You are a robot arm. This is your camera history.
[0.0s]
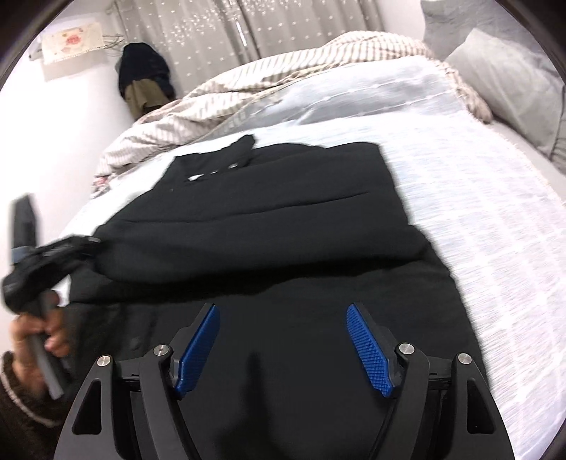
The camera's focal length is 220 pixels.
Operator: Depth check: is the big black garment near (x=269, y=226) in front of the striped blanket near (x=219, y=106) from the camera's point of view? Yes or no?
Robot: Yes
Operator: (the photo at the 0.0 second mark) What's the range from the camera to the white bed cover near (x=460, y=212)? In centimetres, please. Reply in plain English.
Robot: Depth: 19.7 cm.
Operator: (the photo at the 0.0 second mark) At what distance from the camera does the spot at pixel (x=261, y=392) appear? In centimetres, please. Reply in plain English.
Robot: About 11.9 cm.
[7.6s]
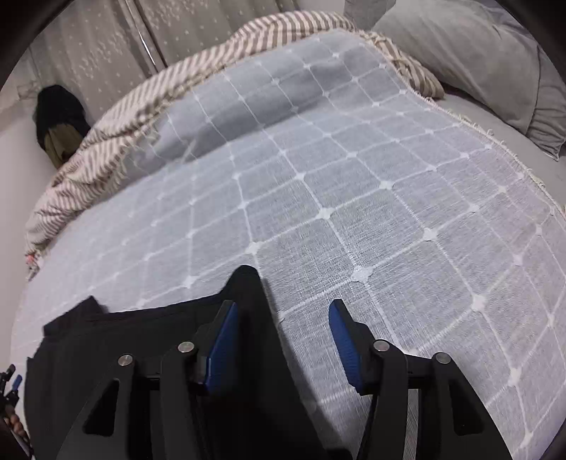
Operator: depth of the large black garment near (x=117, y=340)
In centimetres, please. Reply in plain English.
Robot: Around 13.7 cm.
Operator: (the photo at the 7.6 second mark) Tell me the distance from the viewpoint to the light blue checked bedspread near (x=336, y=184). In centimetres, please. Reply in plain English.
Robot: 21.3 cm or so.
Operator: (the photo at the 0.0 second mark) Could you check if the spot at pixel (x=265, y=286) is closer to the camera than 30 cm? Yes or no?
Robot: Yes
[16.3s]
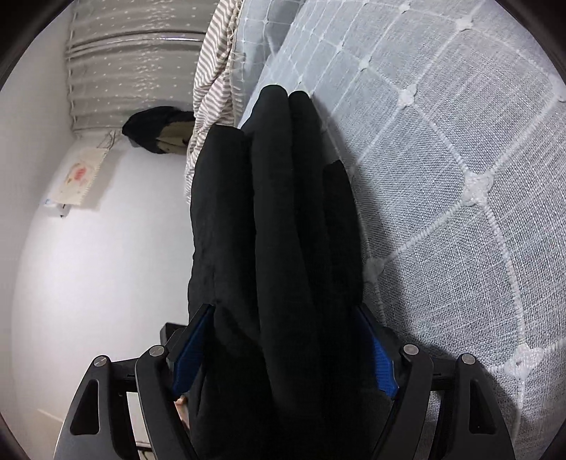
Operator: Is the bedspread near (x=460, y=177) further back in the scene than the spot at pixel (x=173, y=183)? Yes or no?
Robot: No
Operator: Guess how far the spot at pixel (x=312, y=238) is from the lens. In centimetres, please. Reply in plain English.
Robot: About 11.2 cm from the camera.
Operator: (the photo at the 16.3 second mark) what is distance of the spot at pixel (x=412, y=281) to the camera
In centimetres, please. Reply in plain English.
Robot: 9.1 cm, roughly.
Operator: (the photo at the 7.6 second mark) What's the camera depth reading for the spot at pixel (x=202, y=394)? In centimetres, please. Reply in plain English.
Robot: About 6.1 cm from the camera.
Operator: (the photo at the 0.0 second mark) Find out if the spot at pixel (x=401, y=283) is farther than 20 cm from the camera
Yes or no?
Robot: No
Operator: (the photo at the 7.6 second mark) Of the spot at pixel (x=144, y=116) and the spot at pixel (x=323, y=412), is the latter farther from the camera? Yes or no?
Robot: No
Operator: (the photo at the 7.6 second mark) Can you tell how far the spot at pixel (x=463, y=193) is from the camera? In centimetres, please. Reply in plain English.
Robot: I'd say 16.2 cm.
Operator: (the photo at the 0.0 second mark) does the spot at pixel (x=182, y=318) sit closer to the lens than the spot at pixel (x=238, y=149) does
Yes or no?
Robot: Yes
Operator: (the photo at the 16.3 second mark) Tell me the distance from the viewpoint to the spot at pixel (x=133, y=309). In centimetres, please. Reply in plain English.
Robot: I'd estimate 124.5 cm.
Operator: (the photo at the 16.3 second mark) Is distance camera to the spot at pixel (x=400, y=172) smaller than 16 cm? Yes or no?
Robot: Yes
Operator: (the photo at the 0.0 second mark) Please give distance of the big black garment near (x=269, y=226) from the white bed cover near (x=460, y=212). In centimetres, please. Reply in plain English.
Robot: It's about 22.6 cm.
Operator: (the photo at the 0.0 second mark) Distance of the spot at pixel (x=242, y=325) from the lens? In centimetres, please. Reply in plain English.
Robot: The depth is 15.7 cm.
